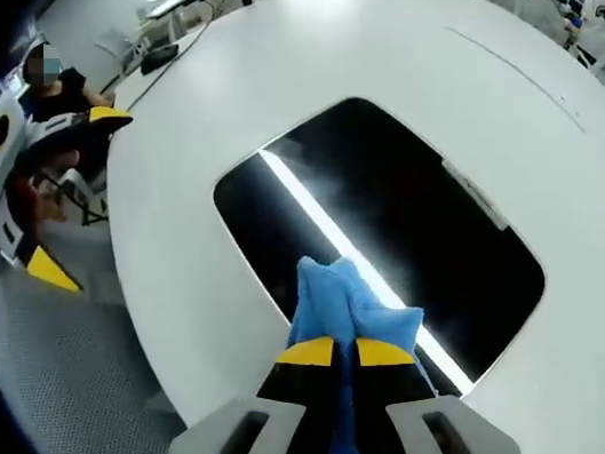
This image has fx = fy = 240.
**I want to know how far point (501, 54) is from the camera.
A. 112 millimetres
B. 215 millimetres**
B.

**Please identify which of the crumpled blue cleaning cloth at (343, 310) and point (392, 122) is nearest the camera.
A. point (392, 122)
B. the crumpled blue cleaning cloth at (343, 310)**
B.

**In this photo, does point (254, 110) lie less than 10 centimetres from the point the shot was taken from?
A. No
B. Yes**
A.

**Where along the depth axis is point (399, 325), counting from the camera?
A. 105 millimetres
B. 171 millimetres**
A.

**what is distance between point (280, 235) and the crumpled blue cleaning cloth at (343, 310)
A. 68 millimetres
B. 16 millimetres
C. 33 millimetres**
A.

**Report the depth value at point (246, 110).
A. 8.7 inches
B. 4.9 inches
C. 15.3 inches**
A.

